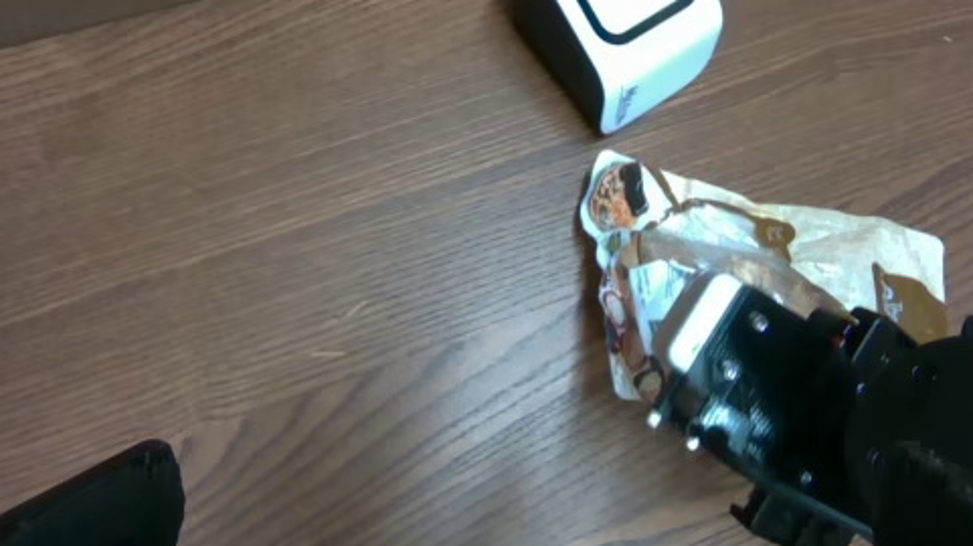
- The white barcode scanner relative to the end effector axis, up/down, as seen from the wrist camera? No need to be exact. Write numbers in words.
- up: three centimetres
- Does the end effector need a leftward or rightward shift to align with the white barcode scanner?
- right
- how far in front of the tool tip is the white barcode scanner, along the approach
No need to be exact. Write numbers in words.
- thirty centimetres
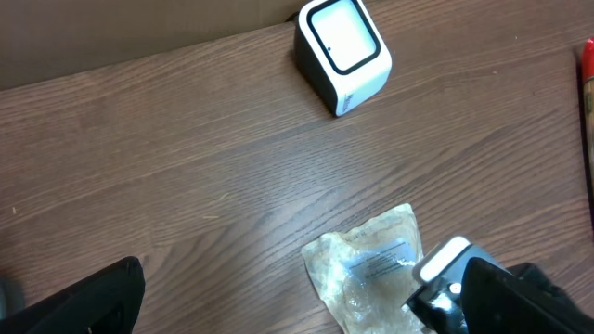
- The white barcode scanner relative to the end effector axis, up/down, as seen from the wrist camera? No need to be exact. Write numbers in words.
- up: three centimetres
- Does the end effector need a leftward or rightward shift to align with the white barcode scanner?
- right
- how far in front of the tool tip is the white barcode scanner, along the approach
No need to be exact. Write numbers in words.
- thirty centimetres
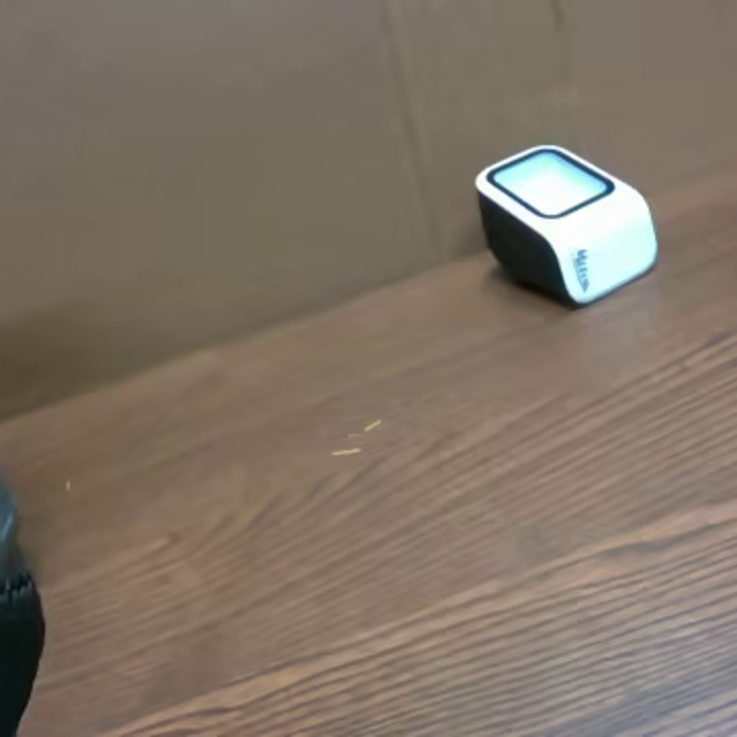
- Does the end effector need a leftward or rightward shift to align with the white barcode scanner?
- right
- how far in front of the tool tip is the white barcode scanner, along the approach
No need to be exact. Write numbers in words.
- forty-one centimetres
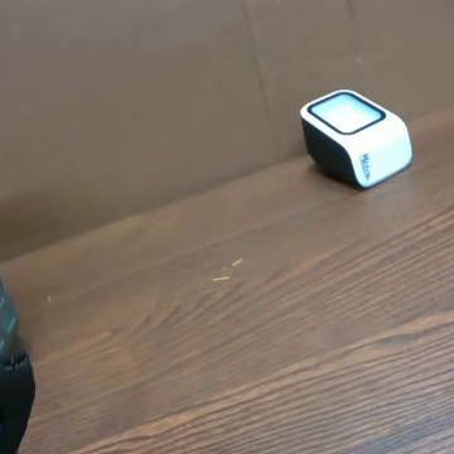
- Does the end effector need a leftward or rightward shift to align with the white barcode scanner?
- right
- how far in front of the tool tip is the white barcode scanner, along the approach
No need to be exact. Write numbers in words.
- forty-one centimetres
